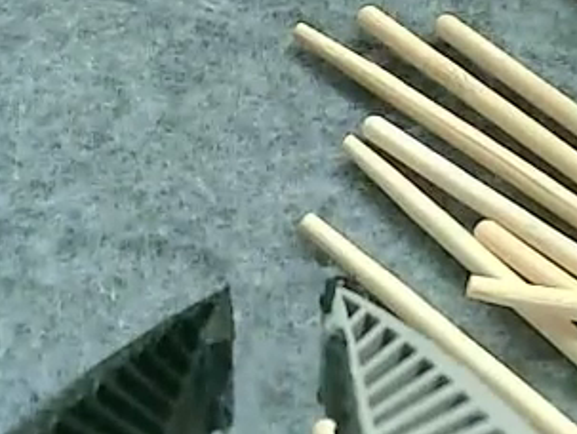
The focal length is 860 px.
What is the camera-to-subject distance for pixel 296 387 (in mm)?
162

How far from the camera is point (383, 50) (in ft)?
0.624

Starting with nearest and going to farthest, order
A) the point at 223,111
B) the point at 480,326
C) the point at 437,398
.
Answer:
the point at 437,398 < the point at 480,326 < the point at 223,111

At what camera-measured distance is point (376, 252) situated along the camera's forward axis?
6.76 inches

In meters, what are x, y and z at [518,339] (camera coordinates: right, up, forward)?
(0.044, -0.023, 0.164)

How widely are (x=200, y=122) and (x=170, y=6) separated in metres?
0.032

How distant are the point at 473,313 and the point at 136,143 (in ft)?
0.257

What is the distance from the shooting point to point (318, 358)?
16.4 centimetres

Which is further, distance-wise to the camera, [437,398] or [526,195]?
[526,195]

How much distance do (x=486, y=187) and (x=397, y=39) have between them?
3.9 cm

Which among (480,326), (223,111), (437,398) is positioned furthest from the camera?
(223,111)

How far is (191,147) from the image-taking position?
0.183m

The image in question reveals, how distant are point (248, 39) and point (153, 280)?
6.0 cm

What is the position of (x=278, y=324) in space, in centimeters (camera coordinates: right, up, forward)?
(-0.2, -2.1, 16.7)

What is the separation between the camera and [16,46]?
7.68 inches

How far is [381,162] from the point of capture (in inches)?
6.88

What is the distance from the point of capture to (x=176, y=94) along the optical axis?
188 millimetres

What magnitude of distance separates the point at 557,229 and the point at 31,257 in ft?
0.347

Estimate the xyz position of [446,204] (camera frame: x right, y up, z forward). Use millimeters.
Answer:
(32, 3, 174)

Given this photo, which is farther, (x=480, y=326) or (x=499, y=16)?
(x=499, y=16)

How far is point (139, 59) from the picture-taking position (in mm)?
192

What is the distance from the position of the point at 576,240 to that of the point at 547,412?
35 mm
